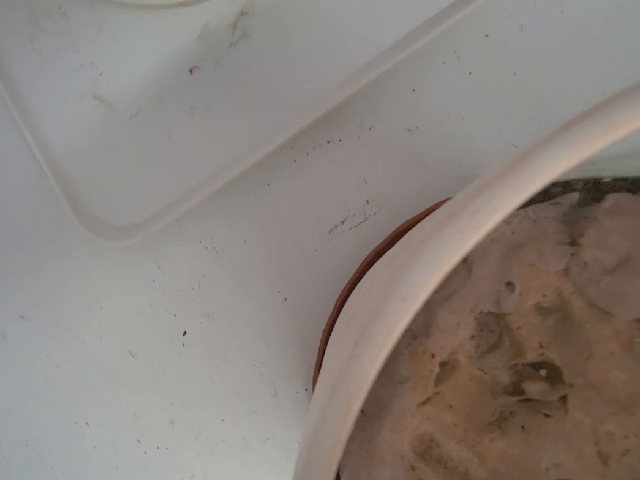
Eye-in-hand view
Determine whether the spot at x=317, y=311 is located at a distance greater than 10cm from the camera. Yep
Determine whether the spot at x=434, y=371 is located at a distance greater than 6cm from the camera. Yep
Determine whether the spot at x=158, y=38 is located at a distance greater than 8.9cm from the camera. Yep
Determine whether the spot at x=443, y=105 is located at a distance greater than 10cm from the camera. Yep
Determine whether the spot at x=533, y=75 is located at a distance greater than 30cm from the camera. Nope
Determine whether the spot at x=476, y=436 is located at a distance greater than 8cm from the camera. Yep
